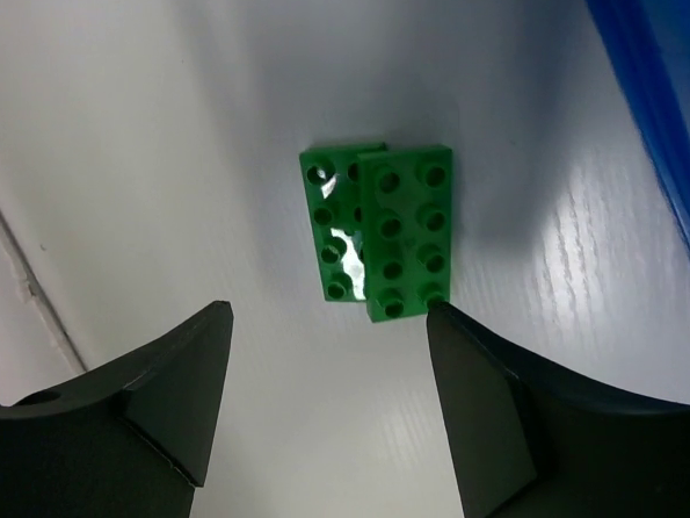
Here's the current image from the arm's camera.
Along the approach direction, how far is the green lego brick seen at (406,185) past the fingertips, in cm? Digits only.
3.5
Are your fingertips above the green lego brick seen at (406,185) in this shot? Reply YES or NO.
NO
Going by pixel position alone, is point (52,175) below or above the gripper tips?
above
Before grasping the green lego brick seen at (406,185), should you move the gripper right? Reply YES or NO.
YES
